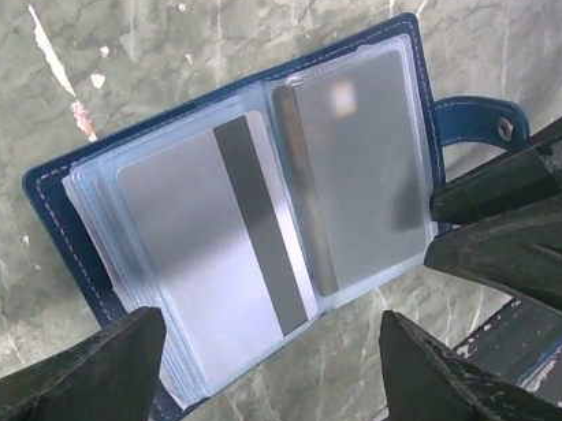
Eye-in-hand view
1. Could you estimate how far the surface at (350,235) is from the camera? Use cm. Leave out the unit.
21.3
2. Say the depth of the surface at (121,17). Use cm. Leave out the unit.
16.5
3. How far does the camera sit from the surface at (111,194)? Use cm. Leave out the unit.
16.2
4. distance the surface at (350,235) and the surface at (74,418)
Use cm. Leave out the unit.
13.9
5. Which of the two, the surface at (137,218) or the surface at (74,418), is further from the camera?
surface at (137,218)
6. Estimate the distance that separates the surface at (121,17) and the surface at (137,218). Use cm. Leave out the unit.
6.0
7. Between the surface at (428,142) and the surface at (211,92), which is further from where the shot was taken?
surface at (428,142)
